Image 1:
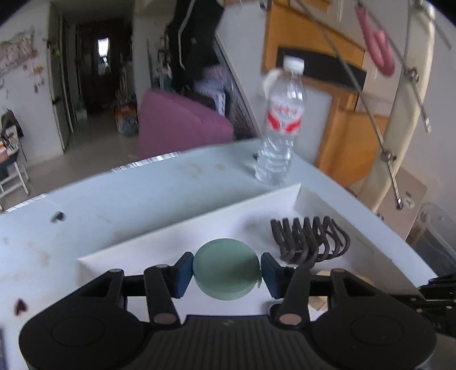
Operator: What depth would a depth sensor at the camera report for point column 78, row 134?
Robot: 241.0 centimetres
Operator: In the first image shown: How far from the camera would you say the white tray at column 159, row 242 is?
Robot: 22.2 centimetres
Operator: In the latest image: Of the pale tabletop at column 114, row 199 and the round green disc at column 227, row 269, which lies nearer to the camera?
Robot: the round green disc
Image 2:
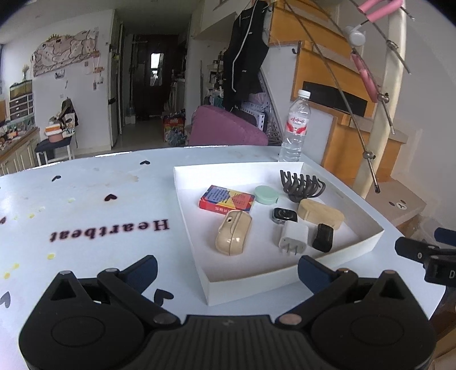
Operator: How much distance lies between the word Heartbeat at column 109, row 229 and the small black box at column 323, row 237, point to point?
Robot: 34.4 centimetres
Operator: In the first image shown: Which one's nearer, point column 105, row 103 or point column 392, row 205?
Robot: point column 392, row 205
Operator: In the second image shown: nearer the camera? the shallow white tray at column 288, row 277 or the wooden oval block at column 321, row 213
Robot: the shallow white tray
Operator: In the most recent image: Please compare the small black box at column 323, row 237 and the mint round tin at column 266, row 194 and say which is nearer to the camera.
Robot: the small black box
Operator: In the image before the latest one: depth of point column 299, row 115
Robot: 29.0 centimetres
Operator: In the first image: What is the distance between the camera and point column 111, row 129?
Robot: 245.9 centimetres
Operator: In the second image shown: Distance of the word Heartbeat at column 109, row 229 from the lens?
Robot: 30.8 centimetres
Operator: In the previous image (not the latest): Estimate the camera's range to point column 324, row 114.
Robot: 38.8 centimetres
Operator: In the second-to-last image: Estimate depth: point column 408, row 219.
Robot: 41.9 centimetres
